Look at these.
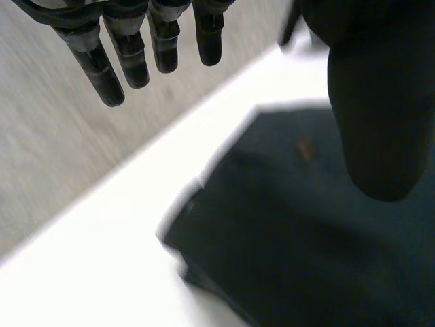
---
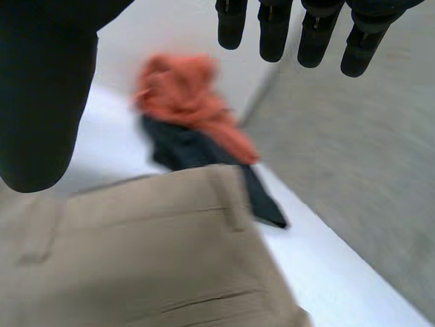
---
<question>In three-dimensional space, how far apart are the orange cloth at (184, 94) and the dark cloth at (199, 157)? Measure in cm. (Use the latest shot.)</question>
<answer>18.2</answer>
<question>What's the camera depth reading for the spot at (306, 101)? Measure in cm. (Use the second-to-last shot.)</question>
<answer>38.5</answer>
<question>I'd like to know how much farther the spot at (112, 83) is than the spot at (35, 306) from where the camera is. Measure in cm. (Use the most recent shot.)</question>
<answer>49.3</answer>
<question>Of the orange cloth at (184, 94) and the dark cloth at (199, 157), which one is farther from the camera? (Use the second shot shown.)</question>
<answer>orange cloth</answer>
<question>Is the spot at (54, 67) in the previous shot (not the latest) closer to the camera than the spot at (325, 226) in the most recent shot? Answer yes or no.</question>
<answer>Yes.</answer>
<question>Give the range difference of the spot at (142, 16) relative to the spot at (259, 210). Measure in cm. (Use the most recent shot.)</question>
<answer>16.3</answer>
